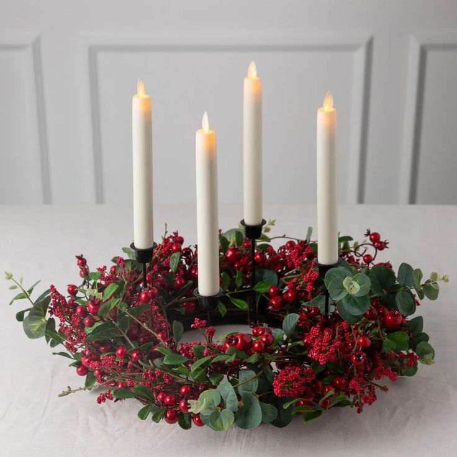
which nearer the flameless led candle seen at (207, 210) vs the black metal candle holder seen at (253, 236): flameless led candle
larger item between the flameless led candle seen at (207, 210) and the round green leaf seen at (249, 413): flameless led candle
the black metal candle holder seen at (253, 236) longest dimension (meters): 0.13
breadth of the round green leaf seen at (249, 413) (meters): 0.03
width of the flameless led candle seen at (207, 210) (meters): 0.02
